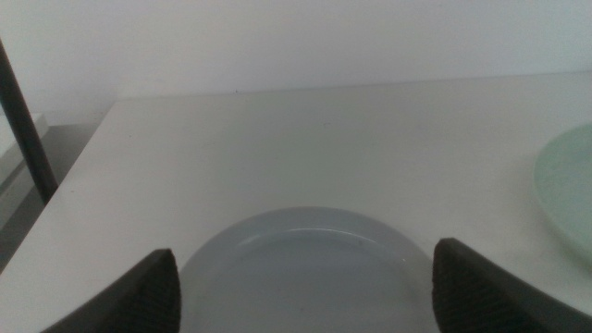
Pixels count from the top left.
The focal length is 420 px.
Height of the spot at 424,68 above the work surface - 2.5 cm.
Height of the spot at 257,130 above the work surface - 0.0 cm.
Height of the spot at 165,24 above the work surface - 10.7 cm.
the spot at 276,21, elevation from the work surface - 10.3 cm.
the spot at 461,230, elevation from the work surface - 0.0 cm.
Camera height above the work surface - 23.1 cm.
